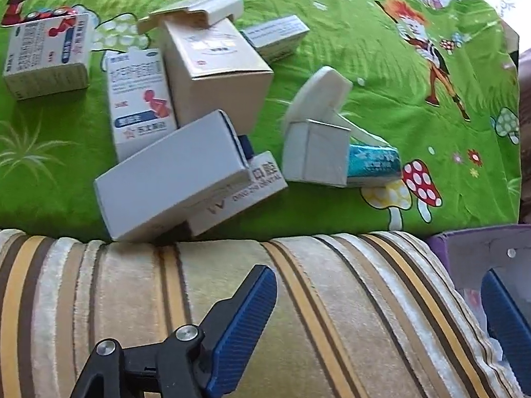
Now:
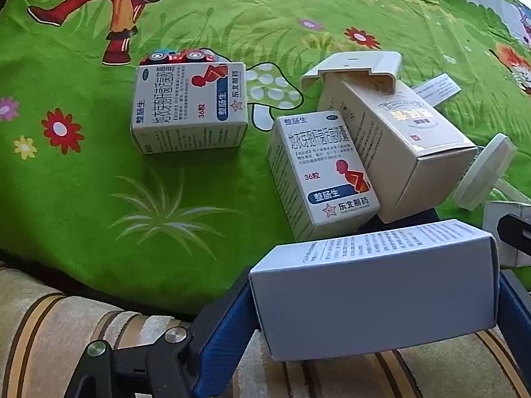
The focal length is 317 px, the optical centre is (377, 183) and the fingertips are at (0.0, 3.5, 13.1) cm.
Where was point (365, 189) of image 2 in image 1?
[165, 114]
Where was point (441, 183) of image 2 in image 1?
[231, 106]
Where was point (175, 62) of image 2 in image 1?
[43, 18]
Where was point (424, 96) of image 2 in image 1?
[256, 34]
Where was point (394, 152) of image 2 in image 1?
[182, 77]
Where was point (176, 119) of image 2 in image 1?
[32, 65]
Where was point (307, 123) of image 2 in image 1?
[128, 60]
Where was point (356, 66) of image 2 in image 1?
[178, 7]
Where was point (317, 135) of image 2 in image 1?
[134, 69]
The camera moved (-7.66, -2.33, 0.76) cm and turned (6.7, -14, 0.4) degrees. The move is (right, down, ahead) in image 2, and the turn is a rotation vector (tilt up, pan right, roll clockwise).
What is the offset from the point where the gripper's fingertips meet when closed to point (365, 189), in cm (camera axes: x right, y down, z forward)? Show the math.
In image 1: (165, 114)
Lens distortion: too large to triangulate
Depth by eye ≈ 17.3 cm
Right of the camera = (x - centre x) * depth / focal length = (365 - 377) * 17.3 / 317 = -0.7 cm
Down from the camera = (y - centre y) * depth / focal length = (189 - 183) * 17.3 / 317 = 0.3 cm
Offset = (right, down, depth) - fingertips = (-0.7, 0.3, 17.3) - (0.0, 3.5, 13.1) = (-0.7, -3.2, 4.2) cm
If I closed now, would that point be between the fingertips? no
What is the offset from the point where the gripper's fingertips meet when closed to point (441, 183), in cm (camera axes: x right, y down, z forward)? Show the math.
In image 1: (231, 106)
Lens distortion: too large to triangulate
Depth by eye ≈ 18.1 cm
Right of the camera = (x - centre x) * depth / focal length = (441 - 377) * 18.1 / 317 = 3.7 cm
Down from the camera = (y - centre y) * depth / focal length = (183 - 183) * 18.1 / 317 = 0.0 cm
Offset = (right, down, depth) - fingertips = (3.7, 0.0, 18.1) - (0.0, 3.5, 13.1) = (3.7, -3.5, 5.0) cm
If I closed now, would that point be between the fingertips? no
